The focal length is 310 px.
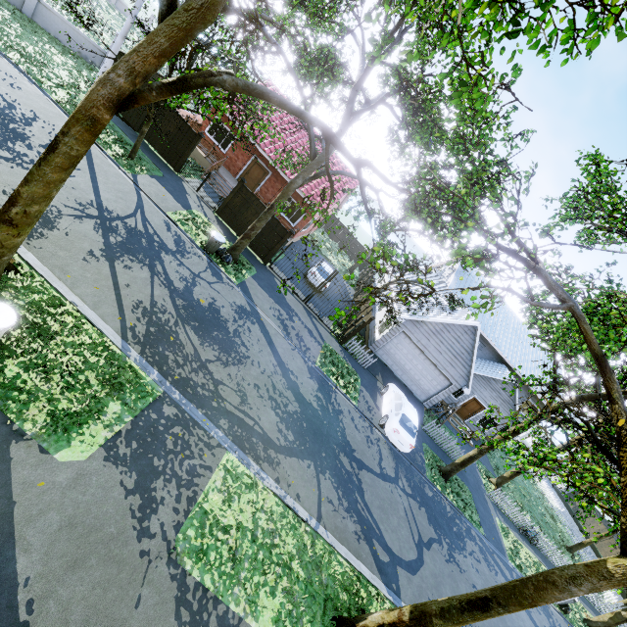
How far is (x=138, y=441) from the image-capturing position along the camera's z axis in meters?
6.85

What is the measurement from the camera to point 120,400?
23.5 ft

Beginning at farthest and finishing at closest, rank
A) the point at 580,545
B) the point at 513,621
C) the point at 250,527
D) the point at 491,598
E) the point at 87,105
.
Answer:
the point at 580,545
the point at 513,621
the point at 250,527
the point at 491,598
the point at 87,105

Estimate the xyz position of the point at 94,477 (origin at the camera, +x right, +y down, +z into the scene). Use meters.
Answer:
(-4.06, 3.04, 5.82)

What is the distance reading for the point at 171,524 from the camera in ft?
20.5

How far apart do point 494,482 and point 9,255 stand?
93.3 ft

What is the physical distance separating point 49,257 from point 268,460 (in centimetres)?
823

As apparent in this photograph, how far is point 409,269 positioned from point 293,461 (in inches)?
286

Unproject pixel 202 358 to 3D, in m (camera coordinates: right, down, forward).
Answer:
(-3.56, 1.43, 10.02)

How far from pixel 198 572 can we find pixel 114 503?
2.11 m

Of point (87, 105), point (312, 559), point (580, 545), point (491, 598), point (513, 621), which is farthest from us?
point (580, 545)

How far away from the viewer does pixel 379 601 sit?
8.81 meters

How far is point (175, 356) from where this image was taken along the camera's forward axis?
928 cm

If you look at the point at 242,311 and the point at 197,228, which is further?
the point at 197,228

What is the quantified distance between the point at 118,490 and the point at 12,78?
16.3 m

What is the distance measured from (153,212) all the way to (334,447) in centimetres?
1239

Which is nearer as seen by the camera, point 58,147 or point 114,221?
point 58,147

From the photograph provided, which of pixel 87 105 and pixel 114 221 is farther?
pixel 114 221

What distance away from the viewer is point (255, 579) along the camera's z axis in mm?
6746

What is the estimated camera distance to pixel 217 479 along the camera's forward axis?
7676 millimetres

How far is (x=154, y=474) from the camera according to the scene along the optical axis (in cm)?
663

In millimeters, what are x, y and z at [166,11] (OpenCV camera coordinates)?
(-2333, -4783, 4961)

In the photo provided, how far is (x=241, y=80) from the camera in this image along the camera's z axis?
5.76m
